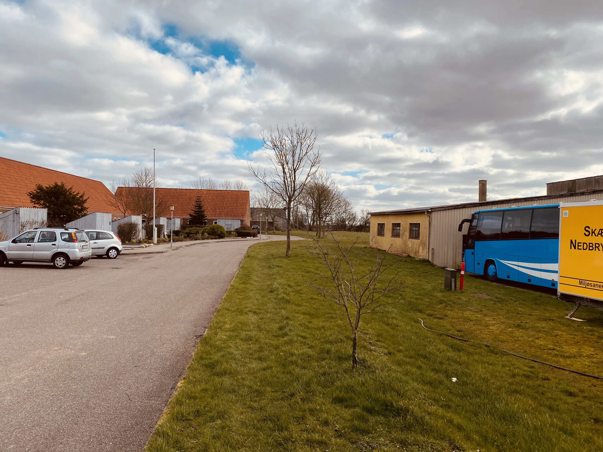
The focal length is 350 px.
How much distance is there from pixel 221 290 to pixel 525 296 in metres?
10.0

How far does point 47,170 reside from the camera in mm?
37714

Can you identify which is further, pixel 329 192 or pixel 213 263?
pixel 329 192

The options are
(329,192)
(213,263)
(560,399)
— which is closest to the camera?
(560,399)

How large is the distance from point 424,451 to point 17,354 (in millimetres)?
6108

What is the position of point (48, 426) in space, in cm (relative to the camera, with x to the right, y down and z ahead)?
(-258, 204, 352)

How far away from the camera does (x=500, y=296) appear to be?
37.0ft

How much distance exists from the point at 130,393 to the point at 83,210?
29.5m

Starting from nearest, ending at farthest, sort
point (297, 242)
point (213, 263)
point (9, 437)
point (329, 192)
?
point (9, 437) → point (213, 263) → point (297, 242) → point (329, 192)

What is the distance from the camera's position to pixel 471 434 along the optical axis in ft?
11.2

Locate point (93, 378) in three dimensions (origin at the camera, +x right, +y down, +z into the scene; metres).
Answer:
(-2.82, 2.07, 4.67)

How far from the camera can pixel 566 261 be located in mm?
8564

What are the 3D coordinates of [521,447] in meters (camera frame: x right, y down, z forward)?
(2.08, 2.09, 3.27)

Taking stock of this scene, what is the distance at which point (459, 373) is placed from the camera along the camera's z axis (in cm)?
496

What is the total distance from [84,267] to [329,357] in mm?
15305

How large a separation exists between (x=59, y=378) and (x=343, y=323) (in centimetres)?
482

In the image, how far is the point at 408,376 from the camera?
4.69 metres

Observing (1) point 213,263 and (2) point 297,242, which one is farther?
(2) point 297,242

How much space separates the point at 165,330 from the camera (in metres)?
6.90

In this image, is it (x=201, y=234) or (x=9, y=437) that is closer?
(x=9, y=437)

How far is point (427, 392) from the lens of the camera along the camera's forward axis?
13.9ft

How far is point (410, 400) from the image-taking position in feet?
12.8

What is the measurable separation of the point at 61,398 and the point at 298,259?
14.9 meters
